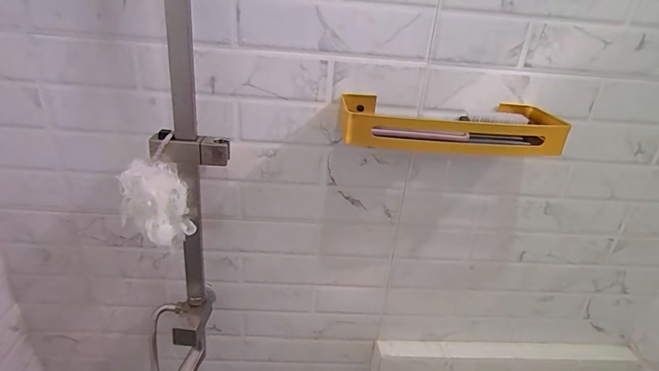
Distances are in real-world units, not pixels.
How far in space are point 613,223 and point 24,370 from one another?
1.205 meters

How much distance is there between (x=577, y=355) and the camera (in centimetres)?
81.7

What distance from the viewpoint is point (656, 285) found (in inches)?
31.26

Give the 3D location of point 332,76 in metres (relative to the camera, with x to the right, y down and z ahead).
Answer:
(0.005, -0.172, 0.586)

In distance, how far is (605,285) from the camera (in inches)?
30.93

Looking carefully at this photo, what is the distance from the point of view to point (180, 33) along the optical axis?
0.503 metres

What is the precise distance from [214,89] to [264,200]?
0.211 meters

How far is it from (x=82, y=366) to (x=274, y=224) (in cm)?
55.7

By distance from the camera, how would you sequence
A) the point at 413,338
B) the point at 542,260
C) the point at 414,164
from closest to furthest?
the point at 414,164 < the point at 542,260 < the point at 413,338

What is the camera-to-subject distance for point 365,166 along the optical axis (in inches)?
25.65

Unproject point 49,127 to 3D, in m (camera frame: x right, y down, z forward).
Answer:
(-0.459, -0.095, 0.610)

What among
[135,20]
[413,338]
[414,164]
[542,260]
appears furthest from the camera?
[413,338]

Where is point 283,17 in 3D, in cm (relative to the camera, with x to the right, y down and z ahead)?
(-6.8, -24.5, 54.3)

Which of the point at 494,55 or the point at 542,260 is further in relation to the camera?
the point at 542,260

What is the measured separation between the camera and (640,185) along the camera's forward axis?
0.680 meters

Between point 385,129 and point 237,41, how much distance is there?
10.04 inches

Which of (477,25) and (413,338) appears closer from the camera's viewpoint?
(477,25)

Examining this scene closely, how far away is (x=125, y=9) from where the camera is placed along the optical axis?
20.88 inches

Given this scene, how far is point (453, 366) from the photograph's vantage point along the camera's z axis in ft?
2.625

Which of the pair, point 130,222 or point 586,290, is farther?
point 586,290

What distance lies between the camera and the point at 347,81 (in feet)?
1.936

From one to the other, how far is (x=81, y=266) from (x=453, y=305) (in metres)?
0.747

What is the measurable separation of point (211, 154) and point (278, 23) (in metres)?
0.220
